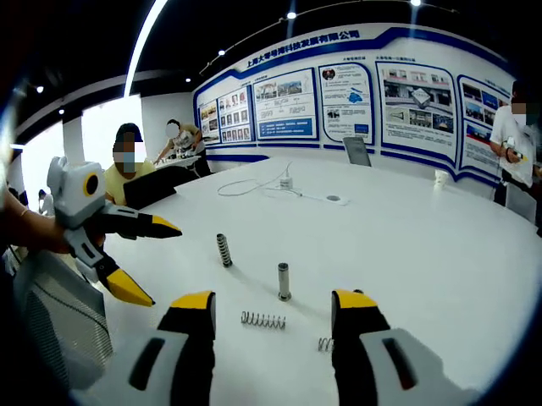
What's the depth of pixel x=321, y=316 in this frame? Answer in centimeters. Looks like 17.7 cm.
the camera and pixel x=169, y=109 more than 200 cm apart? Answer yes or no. Yes.
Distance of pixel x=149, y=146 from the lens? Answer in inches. Its depth is about 134.7 in.
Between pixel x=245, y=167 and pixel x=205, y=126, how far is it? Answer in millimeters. That's roughly 3764 mm.
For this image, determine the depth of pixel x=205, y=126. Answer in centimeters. The camera is 389.0 cm from pixel x=205, y=126.
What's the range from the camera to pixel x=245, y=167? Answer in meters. Roughly 1.004 m.
